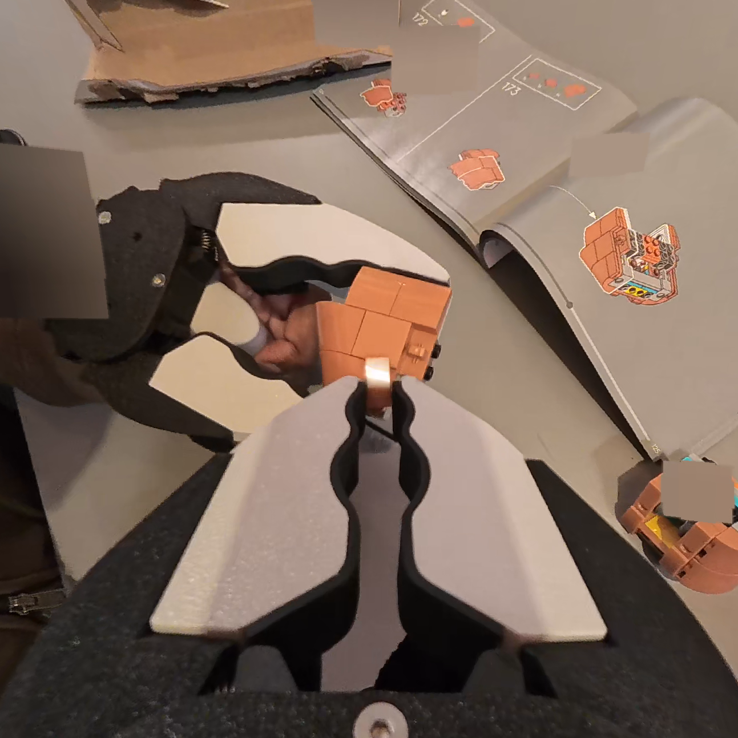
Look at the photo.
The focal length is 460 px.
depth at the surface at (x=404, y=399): 0.116 meters
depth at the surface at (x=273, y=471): 0.090 meters
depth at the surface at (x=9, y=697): 0.053 meters
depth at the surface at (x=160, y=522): 0.078 meters
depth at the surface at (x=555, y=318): 0.268 meters
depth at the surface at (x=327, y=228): 0.173 meters
